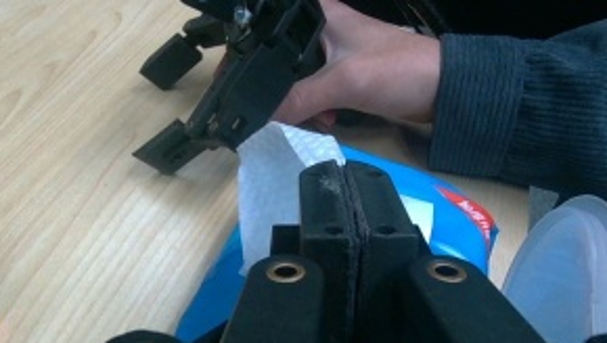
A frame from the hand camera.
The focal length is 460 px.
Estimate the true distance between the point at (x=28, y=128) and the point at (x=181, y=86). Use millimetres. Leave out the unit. 104
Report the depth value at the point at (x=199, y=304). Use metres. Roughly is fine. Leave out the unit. 0.16
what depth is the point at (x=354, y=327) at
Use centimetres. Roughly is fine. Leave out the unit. 8
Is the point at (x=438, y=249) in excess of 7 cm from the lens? yes
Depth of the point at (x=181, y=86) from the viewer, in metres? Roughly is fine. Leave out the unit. 0.33
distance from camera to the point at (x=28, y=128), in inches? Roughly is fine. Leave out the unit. 11
